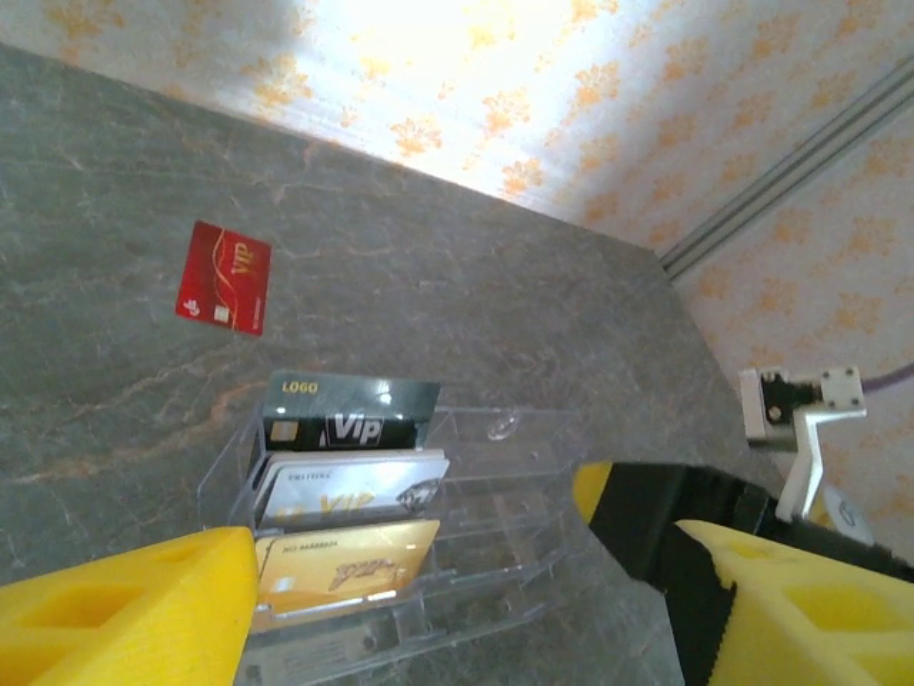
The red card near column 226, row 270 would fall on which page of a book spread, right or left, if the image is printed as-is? Left
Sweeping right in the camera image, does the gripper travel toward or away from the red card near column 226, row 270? Away from
